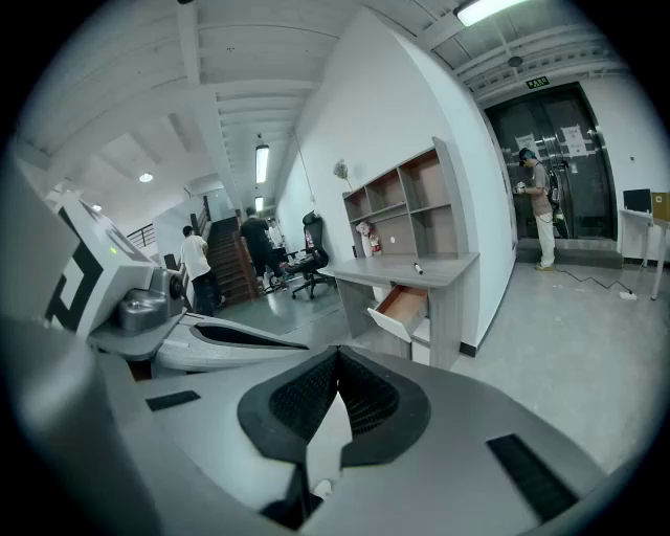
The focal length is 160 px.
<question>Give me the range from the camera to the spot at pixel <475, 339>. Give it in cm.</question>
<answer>75.9 cm</answer>
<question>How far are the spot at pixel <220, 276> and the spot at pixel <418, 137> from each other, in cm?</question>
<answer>382.4 cm</answer>
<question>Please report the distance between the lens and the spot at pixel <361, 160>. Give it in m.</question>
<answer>1.170 m</answer>
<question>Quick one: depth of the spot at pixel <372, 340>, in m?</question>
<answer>1.329 m</answer>
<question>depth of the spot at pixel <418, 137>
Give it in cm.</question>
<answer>70.8 cm</answer>
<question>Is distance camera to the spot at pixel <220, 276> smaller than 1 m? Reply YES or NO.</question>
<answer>NO</answer>
